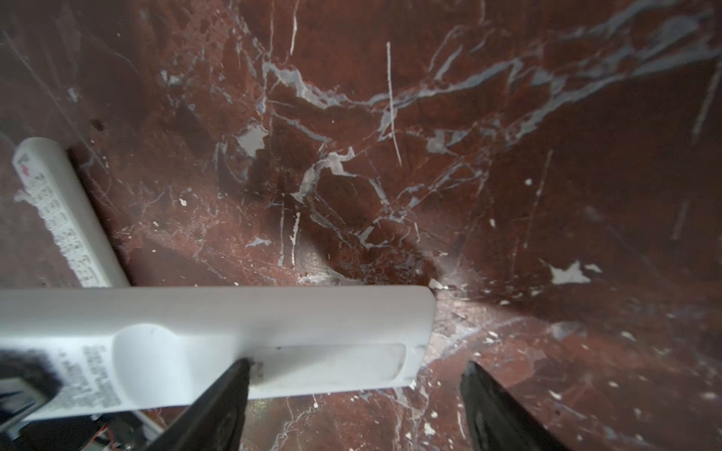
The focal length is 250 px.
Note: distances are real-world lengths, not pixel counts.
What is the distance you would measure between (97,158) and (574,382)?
33.4 centimetres

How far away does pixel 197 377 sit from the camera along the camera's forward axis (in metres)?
0.092

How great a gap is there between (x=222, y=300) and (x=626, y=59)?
0.486 feet

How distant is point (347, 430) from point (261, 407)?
7.9cm

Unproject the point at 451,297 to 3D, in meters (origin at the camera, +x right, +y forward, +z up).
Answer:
(0.047, 0.119, -0.030)

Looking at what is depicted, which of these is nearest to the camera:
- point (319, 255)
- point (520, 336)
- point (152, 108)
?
point (520, 336)

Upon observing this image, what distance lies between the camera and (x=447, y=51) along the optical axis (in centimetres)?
9.4

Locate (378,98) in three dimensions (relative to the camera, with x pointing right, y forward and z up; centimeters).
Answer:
(1.1, 10.8, 5.1)

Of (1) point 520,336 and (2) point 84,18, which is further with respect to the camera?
(2) point 84,18

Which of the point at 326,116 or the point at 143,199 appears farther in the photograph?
the point at 143,199

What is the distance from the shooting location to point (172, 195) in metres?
0.179

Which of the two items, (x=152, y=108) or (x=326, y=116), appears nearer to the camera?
(x=326, y=116)

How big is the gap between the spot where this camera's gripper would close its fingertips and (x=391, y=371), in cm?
2.4

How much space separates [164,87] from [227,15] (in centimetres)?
6.3

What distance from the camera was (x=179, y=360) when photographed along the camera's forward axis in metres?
0.087

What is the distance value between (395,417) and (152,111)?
9.30 inches

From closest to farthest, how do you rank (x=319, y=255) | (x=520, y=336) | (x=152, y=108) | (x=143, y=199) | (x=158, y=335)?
(x=158, y=335) < (x=520, y=336) < (x=319, y=255) < (x=152, y=108) < (x=143, y=199)

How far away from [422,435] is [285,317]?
120 mm

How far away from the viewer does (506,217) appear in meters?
0.101

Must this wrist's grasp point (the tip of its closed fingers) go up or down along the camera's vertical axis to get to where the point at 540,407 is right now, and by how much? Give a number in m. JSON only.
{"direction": "down", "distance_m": 0.027}

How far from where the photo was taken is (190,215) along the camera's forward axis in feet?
0.581

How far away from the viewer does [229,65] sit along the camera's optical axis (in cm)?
13.2

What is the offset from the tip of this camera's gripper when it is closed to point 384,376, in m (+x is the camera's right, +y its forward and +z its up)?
(0.015, 0.014, -0.009)

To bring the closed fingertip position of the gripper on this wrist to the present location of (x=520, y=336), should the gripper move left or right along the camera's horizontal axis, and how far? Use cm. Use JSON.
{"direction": "right", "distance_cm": 7.5}

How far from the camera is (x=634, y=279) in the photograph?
9.0 centimetres

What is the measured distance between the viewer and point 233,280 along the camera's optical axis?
178mm

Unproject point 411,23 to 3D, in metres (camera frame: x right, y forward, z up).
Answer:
(0.023, 0.096, 0.072)
